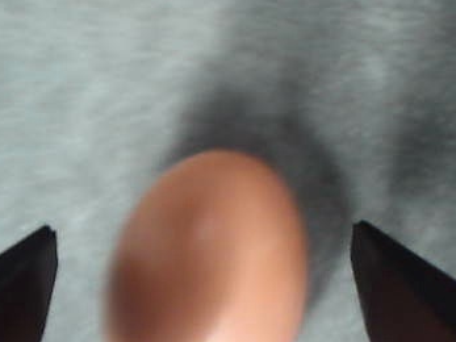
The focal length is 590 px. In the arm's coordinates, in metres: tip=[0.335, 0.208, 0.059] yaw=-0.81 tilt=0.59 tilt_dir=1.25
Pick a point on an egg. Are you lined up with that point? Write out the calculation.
Egg: pixel (206, 290)
Spot straight below the gripper: (208, 243)
Gap right in the picture ~ 0.001 m
Gap up in the picture ~ -0.009 m
Picture right, in the arm's axes = (cos(yaw), sin(yaw)) = (cos(-0.81), sin(-0.81)) = (0.689, -0.724)
Picture up, in the arm's axes = (-sin(yaw), cos(yaw)) = (0.724, 0.689)
Move = gap right * picture right + gap up * picture up = 0.001 * (0.689, -0.724) + (-0.009) * (0.724, 0.689) = (-0.006, -0.007) m
New position = tip + move = (0.335, 0.208) + (-0.006, -0.007) = (0.329, 0.201) m
Length of the move = sqrt((-0.006)**2 + (-0.007)**2) = 0.009 m
Lined up (within 0.02 m)? 0.009 < 0.02, so yes
